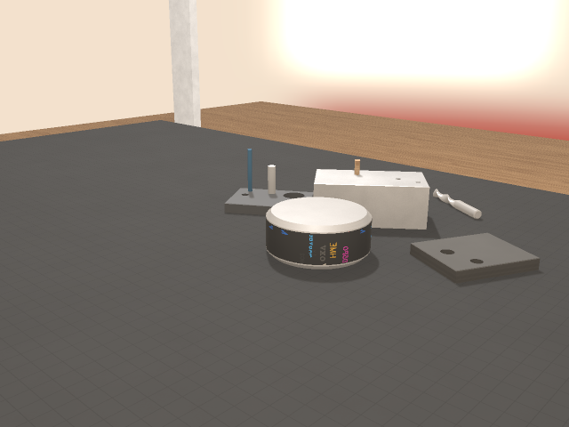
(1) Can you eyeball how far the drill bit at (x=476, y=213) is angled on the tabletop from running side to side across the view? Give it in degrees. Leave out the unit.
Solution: 74
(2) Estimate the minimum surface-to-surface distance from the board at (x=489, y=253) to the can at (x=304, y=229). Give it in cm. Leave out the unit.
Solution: 3
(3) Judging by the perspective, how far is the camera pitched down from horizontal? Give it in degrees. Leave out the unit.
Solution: 18
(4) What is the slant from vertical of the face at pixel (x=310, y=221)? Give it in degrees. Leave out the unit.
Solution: 89
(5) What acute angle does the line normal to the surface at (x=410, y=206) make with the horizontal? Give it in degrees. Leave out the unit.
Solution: 0
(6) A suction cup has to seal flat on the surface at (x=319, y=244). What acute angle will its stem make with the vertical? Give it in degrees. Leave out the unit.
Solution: 90
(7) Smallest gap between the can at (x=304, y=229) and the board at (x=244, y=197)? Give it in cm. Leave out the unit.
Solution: 5
